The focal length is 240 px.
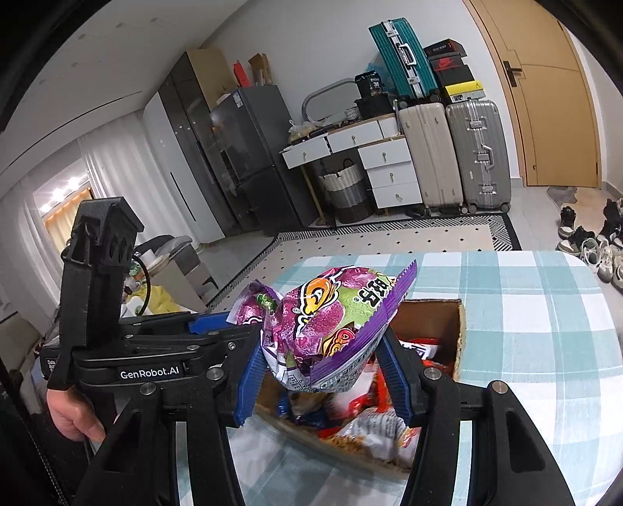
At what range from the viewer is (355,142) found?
147.0cm

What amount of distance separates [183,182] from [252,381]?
10.913 feet

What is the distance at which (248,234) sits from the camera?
2742 millimetres

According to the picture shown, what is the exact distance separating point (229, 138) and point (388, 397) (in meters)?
2.333

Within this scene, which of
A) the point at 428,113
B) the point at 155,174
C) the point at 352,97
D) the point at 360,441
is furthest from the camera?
the point at 155,174

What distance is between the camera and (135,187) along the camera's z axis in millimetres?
2397

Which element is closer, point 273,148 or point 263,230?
point 273,148

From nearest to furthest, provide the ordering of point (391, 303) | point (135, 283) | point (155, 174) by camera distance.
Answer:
point (391, 303) < point (135, 283) < point (155, 174)

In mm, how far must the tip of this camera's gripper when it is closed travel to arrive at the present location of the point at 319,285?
33

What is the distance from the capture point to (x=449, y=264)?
396mm

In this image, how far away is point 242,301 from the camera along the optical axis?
7.35 inches

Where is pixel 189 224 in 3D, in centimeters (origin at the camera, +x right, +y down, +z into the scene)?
(-196.6, -66.9, 308.4)

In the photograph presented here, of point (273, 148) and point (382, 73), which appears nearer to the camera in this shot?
point (382, 73)

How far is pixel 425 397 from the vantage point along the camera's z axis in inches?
2.63

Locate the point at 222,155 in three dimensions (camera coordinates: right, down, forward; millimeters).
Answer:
(-1031, -1177, 2096)

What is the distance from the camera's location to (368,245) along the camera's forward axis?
1495 millimetres

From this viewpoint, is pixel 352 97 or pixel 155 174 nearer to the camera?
pixel 352 97

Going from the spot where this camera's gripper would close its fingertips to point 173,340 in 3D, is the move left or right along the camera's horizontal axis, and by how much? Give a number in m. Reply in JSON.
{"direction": "left", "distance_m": 0.081}

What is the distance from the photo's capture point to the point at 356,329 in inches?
3.78

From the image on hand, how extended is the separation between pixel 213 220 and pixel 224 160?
2.994 ft

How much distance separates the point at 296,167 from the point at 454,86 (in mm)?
1489

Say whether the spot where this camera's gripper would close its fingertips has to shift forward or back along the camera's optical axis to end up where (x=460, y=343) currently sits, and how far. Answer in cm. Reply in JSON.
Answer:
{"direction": "forward", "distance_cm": 3.3}

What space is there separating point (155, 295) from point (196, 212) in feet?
8.298

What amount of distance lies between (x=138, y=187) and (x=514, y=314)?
148.64 inches

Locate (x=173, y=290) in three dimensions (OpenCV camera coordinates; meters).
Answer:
(-0.822, 0.112, 1.127)

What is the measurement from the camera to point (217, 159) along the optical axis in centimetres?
216.0

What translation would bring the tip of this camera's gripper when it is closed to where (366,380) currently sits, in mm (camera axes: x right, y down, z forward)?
(39, 66, 74)
